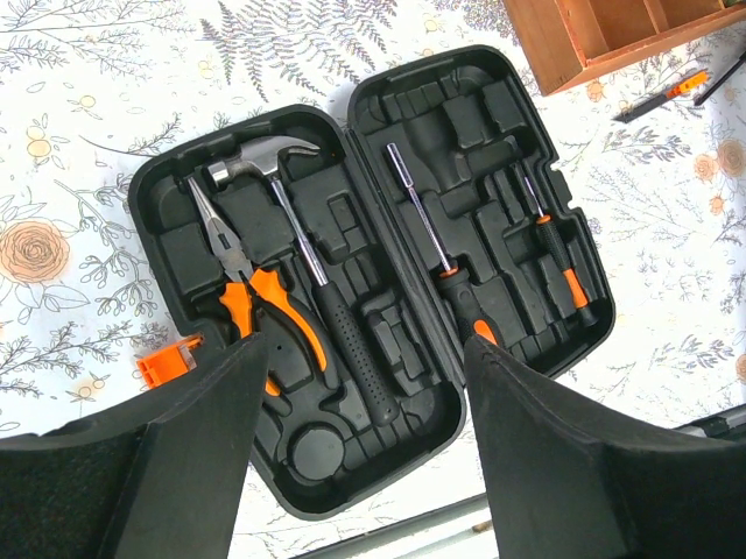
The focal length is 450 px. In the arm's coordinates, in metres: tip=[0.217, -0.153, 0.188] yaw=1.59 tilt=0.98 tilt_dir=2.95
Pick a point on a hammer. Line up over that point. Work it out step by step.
Hammer: pixel (258, 157)
Where the gripper would land: (301, 331)
Error right in the image ≈ -0.029 m
Error up in the image ≈ 0.112 m
Image right, in the arm's axes = (cos(yaw), sin(yaw)) = (cos(1.59), sin(1.59)) = (-0.019, 1.000)
Image up, in the arm's axes = (-sin(yaw), cos(yaw)) = (-1.000, -0.019)
Move = error right × image right + error up × image up = -0.029 × (-0.019, 1.000) + 0.112 × (-1.000, -0.019) = (-0.111, -0.031) m
Target = tip + move = (0.217, -0.153) + (-0.111, -0.031) = (0.106, -0.184) m
Length of the move = √((-0.111)² + (-0.031)²) = 0.115 m
Lined up to begin with (within 0.02 m)? 0.115 ≥ 0.02, so no
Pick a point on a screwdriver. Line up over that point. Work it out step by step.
Screwdriver: pixel (550, 238)
Where the gripper would land: (301, 331)
Error right in the image ≈ 0.192 m
Error up in the image ≈ 0.070 m
Image right, in the arm's axes = (cos(yaw), sin(yaw)) = (cos(1.59), sin(1.59)) = (-0.019, 1.000)
Image up, in the arm's axes = (-sin(yaw), cos(yaw)) = (-1.000, -0.019)
Move = error right × image right + error up × image up = 0.192 × (-0.019, 1.000) + 0.070 × (-1.000, -0.019) = (-0.074, 0.191) m
Target = tip + move = (0.217, -0.153) + (-0.074, 0.191) = (0.143, 0.038) m
Length of the move = √((-0.074)² + 0.191²) = 0.205 m
Lined up to begin with (within 0.02 m)? 0.205 ≥ 0.02, so no
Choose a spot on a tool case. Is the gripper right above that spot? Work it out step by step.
Tool case: pixel (457, 111)
Where the gripper would land: (301, 331)
Error right in the image ≈ 0.114 m
Error up in the image ≈ 0.162 m
Image right, in the arm's axes = (cos(yaw), sin(yaw)) = (cos(1.59), sin(1.59)) = (-0.019, 1.000)
Image up, in the arm's axes = (-sin(yaw), cos(yaw)) = (-1.000, -0.019)
Move = error right × image right + error up × image up = 0.114 × (-0.019, 1.000) + 0.162 × (-1.000, -0.019) = (-0.164, 0.111) m
Target = tip + move = (0.217, -0.153) + (-0.164, 0.111) = (0.053, -0.042) m
Length of the move = √((-0.164)² + 0.111²) = 0.198 m
Lined up (within 0.02 m)? 0.198 ≥ 0.02, so no
